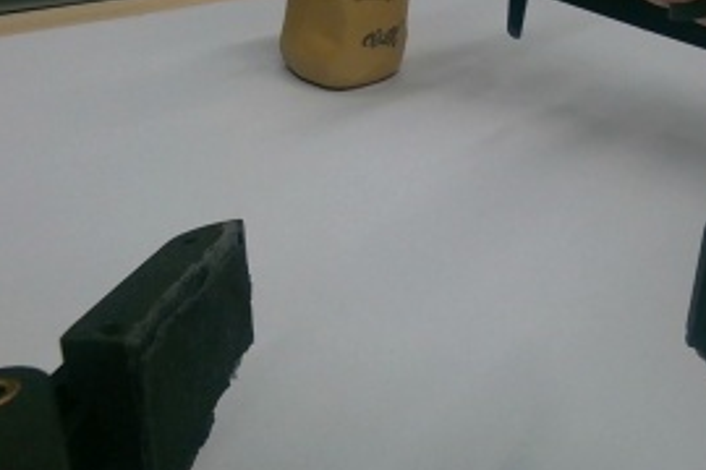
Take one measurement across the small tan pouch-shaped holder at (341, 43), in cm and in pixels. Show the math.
Physical size ≈ 7.5 cm
Opposite edges: (286, 8), (406, 20)
Apparent size = sqrt((406 - 286)^2 + (20 - 8)^2) = 121 px
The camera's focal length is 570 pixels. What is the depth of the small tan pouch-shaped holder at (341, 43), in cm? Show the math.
Distance = focal length * physical size / apparent size = 570 * 7.5 / 121 = 35.3 cm
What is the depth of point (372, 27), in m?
0.35
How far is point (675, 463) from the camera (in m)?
0.18
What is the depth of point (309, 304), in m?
0.22
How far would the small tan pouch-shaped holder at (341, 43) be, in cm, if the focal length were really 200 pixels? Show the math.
Distance = focal length * physical size / apparent size = 200 * 7.5 / 121 = 12.4 cm
